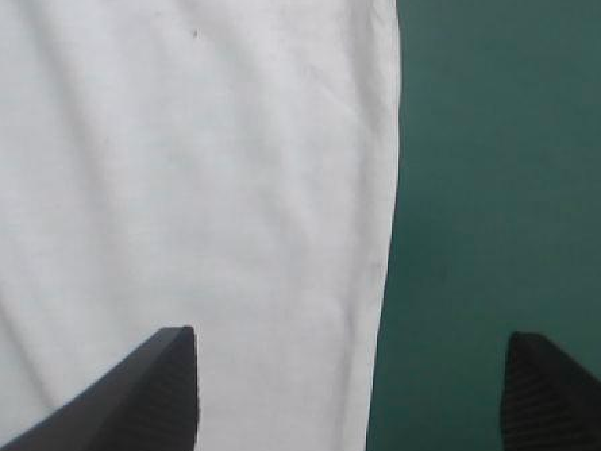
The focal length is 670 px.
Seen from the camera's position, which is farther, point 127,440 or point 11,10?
point 11,10

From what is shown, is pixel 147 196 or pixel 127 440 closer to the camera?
pixel 127 440

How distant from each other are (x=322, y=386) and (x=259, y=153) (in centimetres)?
9.9

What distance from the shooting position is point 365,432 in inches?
11.11

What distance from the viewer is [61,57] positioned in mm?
270

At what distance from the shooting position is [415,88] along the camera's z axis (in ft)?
0.88

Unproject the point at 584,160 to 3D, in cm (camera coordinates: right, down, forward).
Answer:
(11.6, -2.7, 26.7)

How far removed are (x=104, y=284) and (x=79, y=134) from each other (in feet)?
0.20

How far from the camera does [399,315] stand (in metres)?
0.28

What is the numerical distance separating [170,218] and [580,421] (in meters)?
0.21

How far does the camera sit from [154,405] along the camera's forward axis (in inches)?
3.95

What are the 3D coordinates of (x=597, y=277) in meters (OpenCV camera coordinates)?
(0.123, 0.022, 0.272)

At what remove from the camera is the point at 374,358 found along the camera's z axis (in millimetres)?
279

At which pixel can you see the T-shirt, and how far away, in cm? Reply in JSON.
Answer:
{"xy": [157, 153], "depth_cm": 27.2}

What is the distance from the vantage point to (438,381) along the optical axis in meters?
0.28

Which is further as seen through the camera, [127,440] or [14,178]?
[14,178]

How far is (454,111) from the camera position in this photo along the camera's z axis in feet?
0.88

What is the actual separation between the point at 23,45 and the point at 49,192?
59mm
